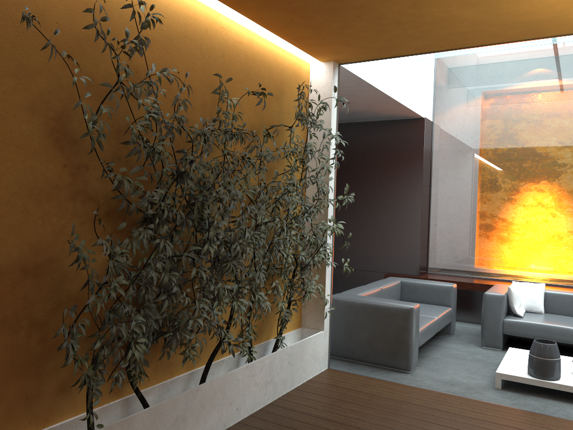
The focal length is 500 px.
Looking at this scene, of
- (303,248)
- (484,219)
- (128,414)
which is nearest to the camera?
(128,414)

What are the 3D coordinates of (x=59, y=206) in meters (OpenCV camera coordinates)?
(-1.19, -0.05, 2.59)

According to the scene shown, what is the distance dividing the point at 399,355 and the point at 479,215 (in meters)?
3.51

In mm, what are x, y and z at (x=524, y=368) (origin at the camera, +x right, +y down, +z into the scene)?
(2229, 1436, 4657)

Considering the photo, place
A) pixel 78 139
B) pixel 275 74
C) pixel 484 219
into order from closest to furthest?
pixel 78 139 → pixel 275 74 → pixel 484 219

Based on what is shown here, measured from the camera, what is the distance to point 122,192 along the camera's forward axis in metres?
2.94

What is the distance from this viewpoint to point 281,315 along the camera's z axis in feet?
13.7

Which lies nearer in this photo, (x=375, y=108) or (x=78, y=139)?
(x=78, y=139)

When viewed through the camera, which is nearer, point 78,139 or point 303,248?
point 78,139

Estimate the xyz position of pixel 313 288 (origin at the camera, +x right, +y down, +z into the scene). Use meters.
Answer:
(0.24, 0.65, 4.42)

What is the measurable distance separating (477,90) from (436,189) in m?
1.60

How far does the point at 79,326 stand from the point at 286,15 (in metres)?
2.62

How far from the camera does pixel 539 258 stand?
7.12 m

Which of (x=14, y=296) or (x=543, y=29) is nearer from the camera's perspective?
(x=14, y=296)

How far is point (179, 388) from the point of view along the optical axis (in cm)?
341

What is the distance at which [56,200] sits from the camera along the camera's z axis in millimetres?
2575

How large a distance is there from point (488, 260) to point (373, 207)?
6.19 ft

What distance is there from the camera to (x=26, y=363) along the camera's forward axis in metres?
2.47

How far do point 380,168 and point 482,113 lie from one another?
67.8 inches

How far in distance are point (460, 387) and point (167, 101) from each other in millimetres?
3532

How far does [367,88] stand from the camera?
5806 mm

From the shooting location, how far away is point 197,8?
136 inches

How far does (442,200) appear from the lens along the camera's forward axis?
7.82 m
